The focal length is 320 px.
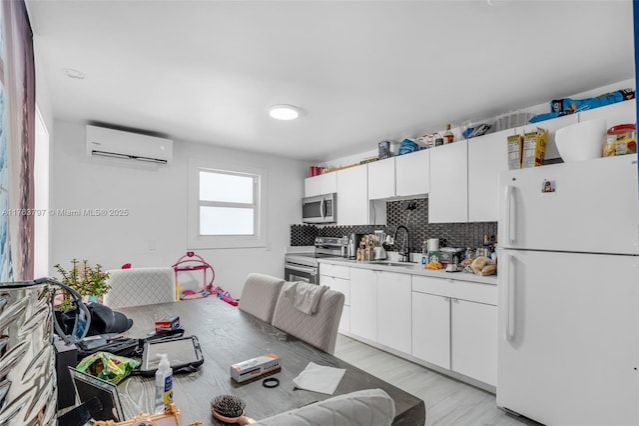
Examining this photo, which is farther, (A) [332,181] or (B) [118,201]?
(A) [332,181]

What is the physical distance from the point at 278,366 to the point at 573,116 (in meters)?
2.60

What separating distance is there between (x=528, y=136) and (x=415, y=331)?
185 centimetres

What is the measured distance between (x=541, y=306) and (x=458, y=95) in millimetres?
1617

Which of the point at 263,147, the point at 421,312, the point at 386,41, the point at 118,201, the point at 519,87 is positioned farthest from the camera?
the point at 263,147

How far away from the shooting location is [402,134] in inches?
141

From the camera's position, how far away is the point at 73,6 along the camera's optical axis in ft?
5.15

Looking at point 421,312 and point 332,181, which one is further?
point 332,181

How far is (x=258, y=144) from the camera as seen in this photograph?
4.02 meters

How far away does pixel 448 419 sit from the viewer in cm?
214

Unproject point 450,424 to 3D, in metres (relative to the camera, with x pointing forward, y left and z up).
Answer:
(2.09, -0.84, -1.36)

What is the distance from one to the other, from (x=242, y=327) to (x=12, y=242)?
40.3 inches

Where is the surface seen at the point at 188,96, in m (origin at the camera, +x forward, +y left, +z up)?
(2.59, 1.05, 0.93)

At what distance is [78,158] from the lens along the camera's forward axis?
3244mm

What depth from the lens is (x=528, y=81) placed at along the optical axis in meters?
2.28

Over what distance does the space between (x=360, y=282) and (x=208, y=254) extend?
6.30 feet

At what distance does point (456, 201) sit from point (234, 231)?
2.80m

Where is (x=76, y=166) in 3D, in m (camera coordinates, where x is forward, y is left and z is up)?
(3.23, 2.42, 0.46)

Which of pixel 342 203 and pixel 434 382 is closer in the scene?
pixel 434 382

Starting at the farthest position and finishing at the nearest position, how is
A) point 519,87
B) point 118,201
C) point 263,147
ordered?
point 263,147, point 118,201, point 519,87

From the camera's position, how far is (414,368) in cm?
291

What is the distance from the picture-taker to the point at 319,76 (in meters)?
2.25

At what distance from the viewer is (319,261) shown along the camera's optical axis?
4031 millimetres
